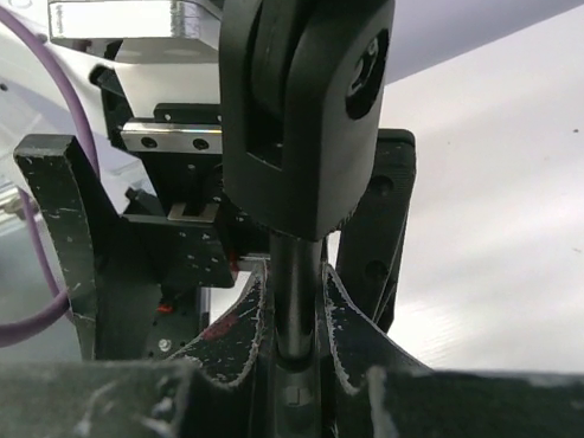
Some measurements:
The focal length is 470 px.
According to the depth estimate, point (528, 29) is 63.6 centimeters from the camera.
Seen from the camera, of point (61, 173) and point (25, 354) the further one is point (25, 354).
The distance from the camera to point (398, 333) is 43.4 centimeters.
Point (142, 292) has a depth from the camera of 21.0 centimeters.
